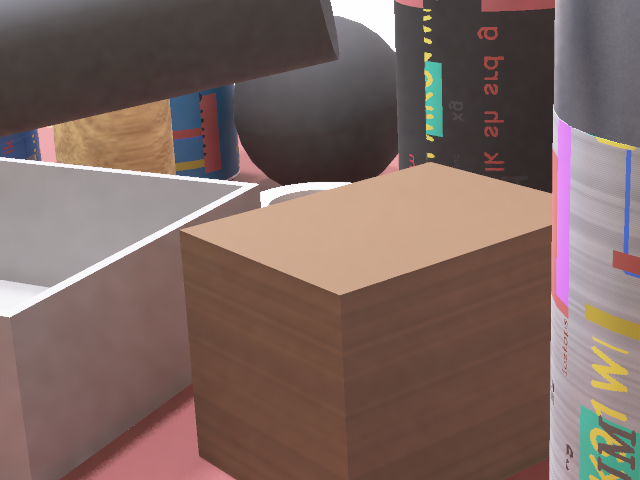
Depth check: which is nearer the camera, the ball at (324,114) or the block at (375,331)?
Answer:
block
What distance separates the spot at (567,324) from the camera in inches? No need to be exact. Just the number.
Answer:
7
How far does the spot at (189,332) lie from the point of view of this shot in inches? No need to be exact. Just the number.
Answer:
11
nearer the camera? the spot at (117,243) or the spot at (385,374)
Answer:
spot at (385,374)
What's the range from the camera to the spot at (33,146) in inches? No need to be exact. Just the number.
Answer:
18
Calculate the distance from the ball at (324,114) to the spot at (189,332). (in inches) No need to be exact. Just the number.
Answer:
7
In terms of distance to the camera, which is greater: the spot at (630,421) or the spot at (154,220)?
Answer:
spot at (154,220)
